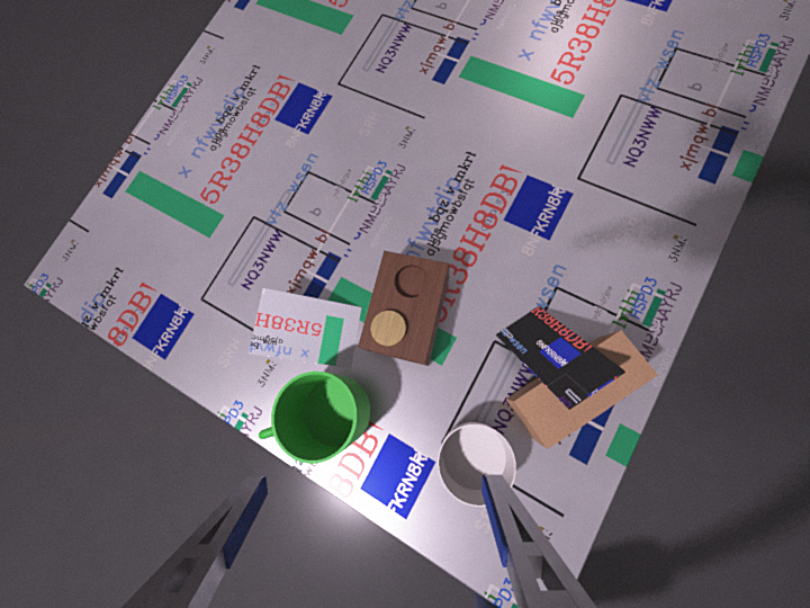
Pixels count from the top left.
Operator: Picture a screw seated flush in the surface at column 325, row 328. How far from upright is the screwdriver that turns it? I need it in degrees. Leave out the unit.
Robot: 28
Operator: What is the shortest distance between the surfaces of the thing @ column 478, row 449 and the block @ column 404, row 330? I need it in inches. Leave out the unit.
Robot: 3
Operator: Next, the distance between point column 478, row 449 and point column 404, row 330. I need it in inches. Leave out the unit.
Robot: 6
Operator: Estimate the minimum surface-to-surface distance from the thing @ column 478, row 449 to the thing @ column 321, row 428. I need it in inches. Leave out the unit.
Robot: 3
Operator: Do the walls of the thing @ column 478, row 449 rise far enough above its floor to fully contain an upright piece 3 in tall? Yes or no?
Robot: no
